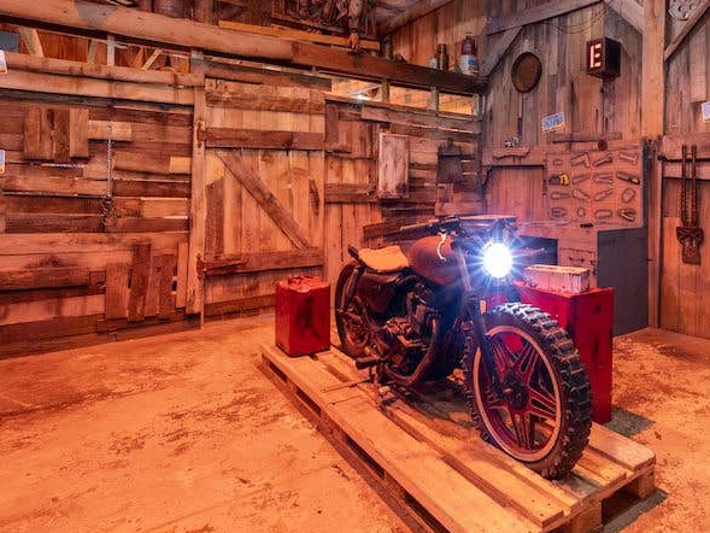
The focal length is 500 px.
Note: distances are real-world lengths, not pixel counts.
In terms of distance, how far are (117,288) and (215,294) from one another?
89 centimetres

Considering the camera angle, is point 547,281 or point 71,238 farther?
point 71,238

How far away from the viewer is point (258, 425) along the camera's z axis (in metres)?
3.68

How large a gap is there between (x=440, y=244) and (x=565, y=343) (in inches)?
40.6

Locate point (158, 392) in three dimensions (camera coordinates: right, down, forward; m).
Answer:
(-1.30, 0.85, 4.39)

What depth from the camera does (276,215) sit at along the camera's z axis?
248 inches

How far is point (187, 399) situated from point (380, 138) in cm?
379

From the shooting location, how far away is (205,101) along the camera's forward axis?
19.2ft

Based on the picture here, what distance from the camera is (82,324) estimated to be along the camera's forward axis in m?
5.81

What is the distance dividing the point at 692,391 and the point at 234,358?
12.6ft

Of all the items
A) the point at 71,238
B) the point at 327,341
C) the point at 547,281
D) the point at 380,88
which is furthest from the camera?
the point at 380,88

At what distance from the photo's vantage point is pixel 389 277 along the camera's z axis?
3.54m

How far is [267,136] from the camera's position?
6.09 meters

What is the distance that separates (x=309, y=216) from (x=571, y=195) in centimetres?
323

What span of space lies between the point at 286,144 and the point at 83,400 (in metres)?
3.13

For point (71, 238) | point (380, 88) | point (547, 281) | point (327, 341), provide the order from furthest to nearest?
point (380, 88)
point (71, 238)
point (327, 341)
point (547, 281)

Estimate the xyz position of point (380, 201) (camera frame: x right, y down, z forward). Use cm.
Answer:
(41, -89, 678)

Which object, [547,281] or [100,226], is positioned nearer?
[547,281]

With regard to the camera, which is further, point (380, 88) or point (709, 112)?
point (380, 88)

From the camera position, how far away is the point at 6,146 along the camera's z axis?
17.6 feet

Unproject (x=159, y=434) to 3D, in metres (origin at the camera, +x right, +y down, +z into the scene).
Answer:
(-1.07, 0.96, 3.68)

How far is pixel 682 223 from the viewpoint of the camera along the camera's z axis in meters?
4.44

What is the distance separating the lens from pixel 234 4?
9411 millimetres
